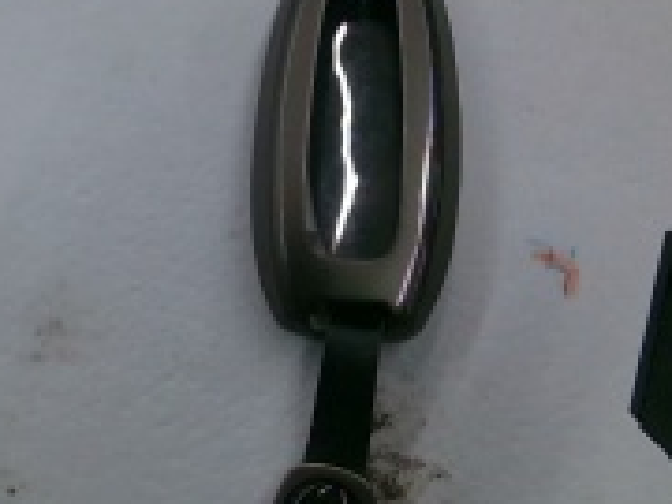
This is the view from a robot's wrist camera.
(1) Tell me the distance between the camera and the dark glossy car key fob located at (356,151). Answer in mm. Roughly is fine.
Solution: 164
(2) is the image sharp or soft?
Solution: Soft and a bit blurry.
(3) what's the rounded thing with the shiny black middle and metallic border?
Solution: It looks like a car key fob in a metallic case.
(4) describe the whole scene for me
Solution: A rounded dark metallic object with a glossy black center lies on a pale, stained surface, with a black strap running from its lower end to a round metal-rimmed piece at the bottom edge. There's a small reddish mark to the right and part of a dark angular shape at the right edge.
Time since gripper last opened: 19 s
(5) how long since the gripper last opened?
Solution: 19 s
